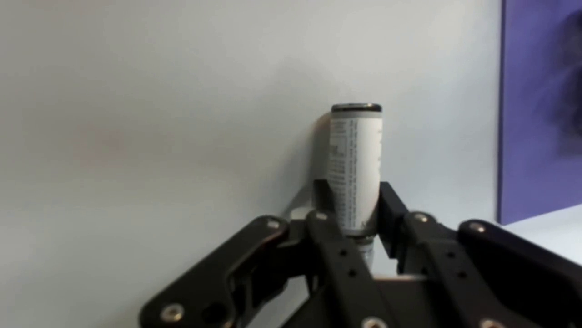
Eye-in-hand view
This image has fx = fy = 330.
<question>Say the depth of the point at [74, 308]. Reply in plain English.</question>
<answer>The estimated depth of the point at [74, 308] from the camera is 6.9 in.</answer>
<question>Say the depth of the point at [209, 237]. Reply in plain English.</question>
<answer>The estimated depth of the point at [209, 237] from the camera is 6.9 in.</answer>
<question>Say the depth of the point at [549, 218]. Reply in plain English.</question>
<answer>The estimated depth of the point at [549, 218] from the camera is 8.4 in.</answer>
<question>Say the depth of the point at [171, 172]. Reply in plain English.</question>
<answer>The estimated depth of the point at [171, 172] from the camera is 6.3 in.</answer>
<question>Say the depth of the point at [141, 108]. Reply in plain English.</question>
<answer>The estimated depth of the point at [141, 108] from the camera is 5.8 in.</answer>
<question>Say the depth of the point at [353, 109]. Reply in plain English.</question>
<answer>The estimated depth of the point at [353, 109] from the camera is 5.7 in.</answer>
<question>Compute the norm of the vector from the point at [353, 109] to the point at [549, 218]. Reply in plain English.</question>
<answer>The straight-line distance between the point at [353, 109] and the point at [549, 218] is 6.5 in.</answer>
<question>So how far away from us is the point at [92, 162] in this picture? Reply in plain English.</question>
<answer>In camera coordinates, the point at [92, 162] has a depth of 6.0 in.</answer>
